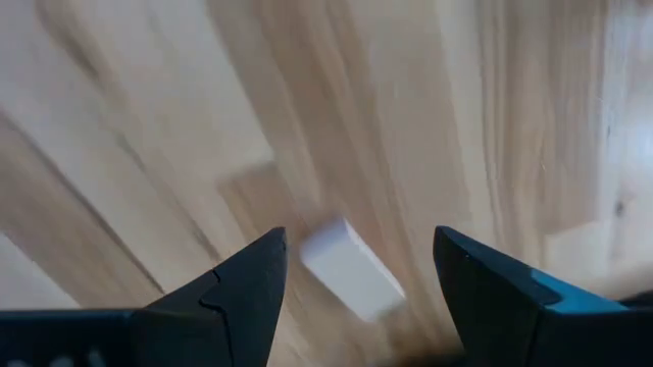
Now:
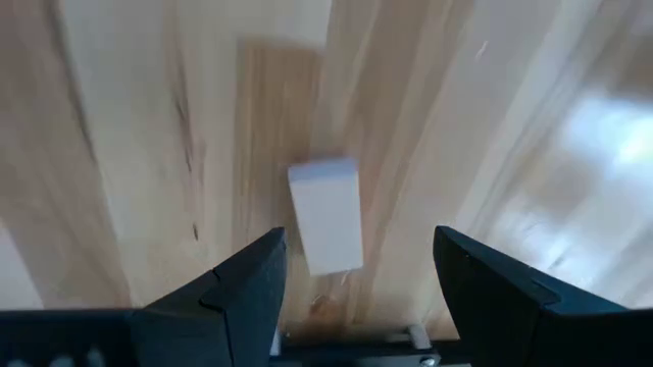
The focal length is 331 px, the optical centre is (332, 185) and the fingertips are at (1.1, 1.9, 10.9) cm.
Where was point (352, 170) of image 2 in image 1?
[349, 227]
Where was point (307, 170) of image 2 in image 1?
[313, 243]
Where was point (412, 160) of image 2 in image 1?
[398, 195]
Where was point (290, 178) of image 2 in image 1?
[303, 256]
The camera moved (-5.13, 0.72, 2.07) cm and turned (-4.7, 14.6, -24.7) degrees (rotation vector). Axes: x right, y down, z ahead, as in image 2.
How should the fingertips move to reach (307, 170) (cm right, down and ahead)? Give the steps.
Same point in image 1: (313, 243)
Lens distortion: small
Corrected for the turn = (313, 243) rotated by (4.7, -14.6, 24.7) degrees = (210, 186)
Shift in x = 210 - 307 = -97 px
Pixels from centre = 210 - 332 = -122 px
Depth = (focal length × move right - pixels from centre × move ahead) / shift = (331 × (-5.13) - (-122) × 2.07) / (-97) = (-1698.03 - (-252.54)) / (-97) = -1445.49 / (-97) = 14.9 cm
Right of the camera = (x - centre x) × depth / focal length = (307 - 332) × 14.9 / 331 = -1.1 cm
Down from the camera = (y - centre y) × depth / focal length = (170 - 185) × 14.9 / 331 = -0.7 cm
From the fingertips = (right, down, depth) - fingertips = (-1.1, -0.7, 14.9) - (1.1, 1.9, 10.9) = (-2.2, -2.6, 4.0) cm
Between the fingers? no
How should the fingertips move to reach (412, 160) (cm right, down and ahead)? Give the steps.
Same point in image 1: (398, 195)
Lens distortion: small
Corrected for the turn = (398, 195) rotated by (4.7, -14.6, 24.7) degrees = (311, 177)
Shift in x = 311 - 412 = -101 px
Pixels from centre = 311 - 332 = -21 px
Depth = (focal length × move right - pixels from centre × move ahead) / shift = (331 × (-5.13) - (-21) × 2.07) / (-101) = (-1698.03 - (-43.47)) / (-101) = -1654.56 / (-101) = 16.4 cm
Right of the camera = (x - centre x) × depth / focal length = (412 - 332) × 16.4 / 331 = 4.0 cm
Down from the camera = (y - centre y) × depth / focal length = (160 - 185) × 16.4 / 331 = -1.2 cm
From the fingertips = (right, down, depth) - fingertips = (4.0, -1.2, 16.4) - (1.1, 1.9, 10.9) = (2.9, -3.1, 5.5) cm
Between the fingers? no
